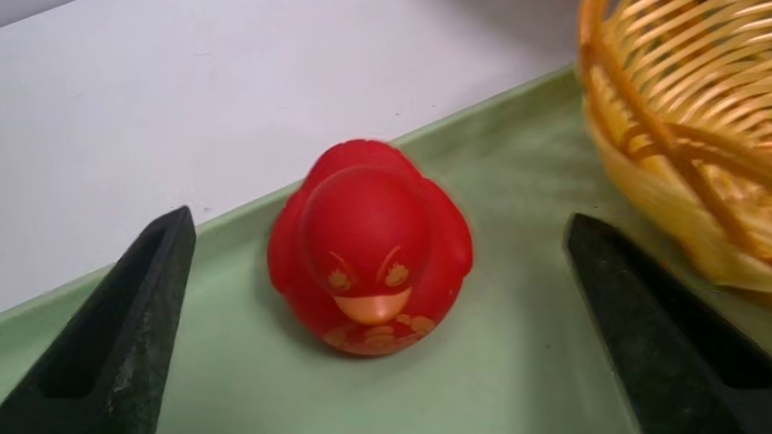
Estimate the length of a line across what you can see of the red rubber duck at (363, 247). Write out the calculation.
Actual span ~ 4.6 cm
Opposite edges: (292, 195), (448, 309)
Span in the image = sqrt((448 - 292)**2 + (309 - 195)**2) = 193 px
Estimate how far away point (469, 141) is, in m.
0.158
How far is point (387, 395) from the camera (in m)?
0.124
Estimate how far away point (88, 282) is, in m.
0.138
